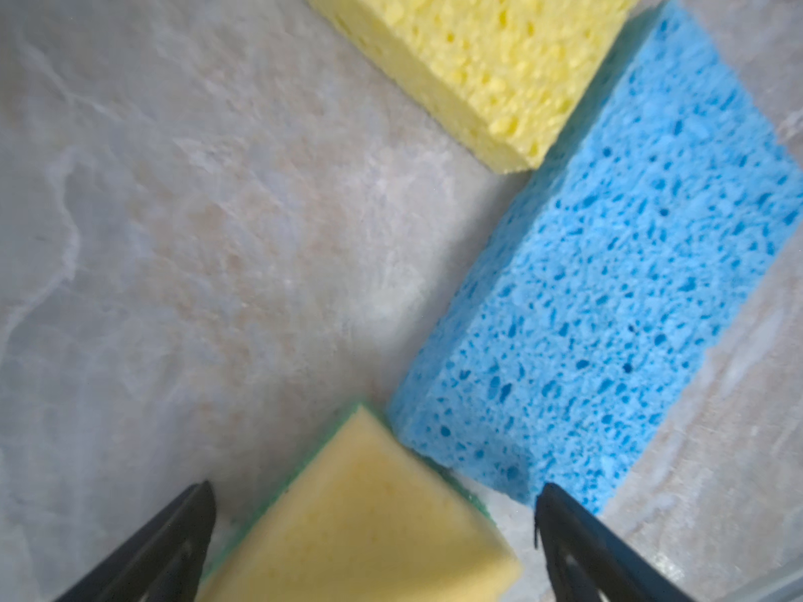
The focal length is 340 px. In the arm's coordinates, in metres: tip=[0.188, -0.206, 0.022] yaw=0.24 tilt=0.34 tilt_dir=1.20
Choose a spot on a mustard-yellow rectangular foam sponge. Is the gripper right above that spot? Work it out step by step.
Mustard-yellow rectangular foam sponge: pixel (352, 538)
Where the gripper would land: (374, 497)
Error right in the picture ≈ -0.007 m
Error up in the picture ≈ -0.002 m
Picture right, in the arm's axes = (cos(yaw), sin(yaw)) = (cos(0.24), sin(0.24)) = (0.971, 0.238)
Picture up, in the arm's axes = (-sin(yaw), cos(yaw)) = (-0.238, 0.971)
Move = error right × picture right + error up × picture up = -0.007 × (0.971, 0.238) + (-0.002) × (-0.238, 0.971) = (-0.006, -0.004) m
Target = tip + move = (0.188, -0.206) + (-0.006, -0.004) = (0.182, -0.210) m
Length of the move = √((-0.006)² + (-0.004)²) = 0.007 m
Lined up (within 0.02 m)? 0.007 < 0.02, so yes
